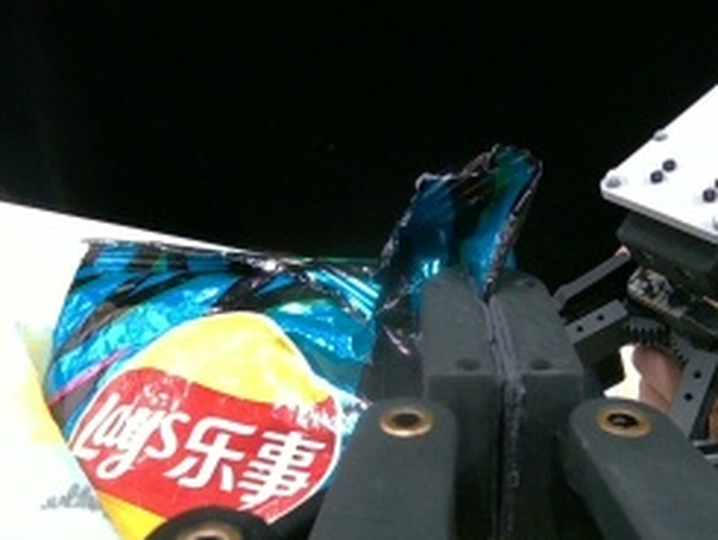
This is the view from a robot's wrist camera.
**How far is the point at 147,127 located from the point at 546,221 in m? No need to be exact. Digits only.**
0.8

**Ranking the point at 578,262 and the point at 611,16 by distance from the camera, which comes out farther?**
point at 578,262

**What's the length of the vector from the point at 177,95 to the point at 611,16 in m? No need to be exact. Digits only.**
0.8

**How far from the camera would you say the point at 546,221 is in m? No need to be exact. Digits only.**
1.2

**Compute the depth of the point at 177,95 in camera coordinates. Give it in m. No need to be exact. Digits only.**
1.3

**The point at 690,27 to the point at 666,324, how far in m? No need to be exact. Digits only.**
0.9

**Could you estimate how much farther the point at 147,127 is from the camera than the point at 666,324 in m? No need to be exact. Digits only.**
1.1

